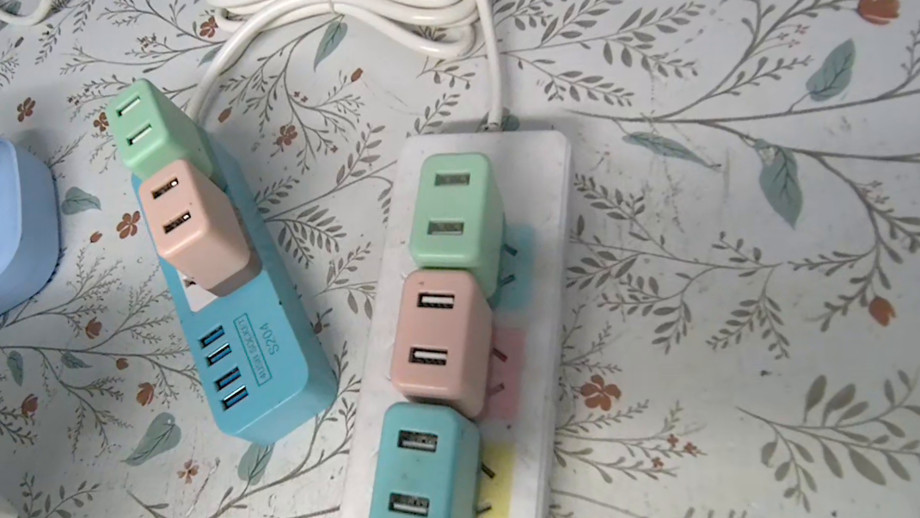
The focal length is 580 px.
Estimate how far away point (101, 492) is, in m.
0.30
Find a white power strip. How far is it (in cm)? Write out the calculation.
Location: (542, 189)
Edge pixels: (346, 481), (548, 500)
Span in pixels = sqrt((548 - 346)^2 + (500 - 481)^2) = 203 px
Real span: about 7.8 cm
Depth = focal length * real span / span in pixels = 580 * 7.8 / 203 = 22.3 cm
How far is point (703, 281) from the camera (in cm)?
24.2
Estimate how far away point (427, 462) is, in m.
0.18
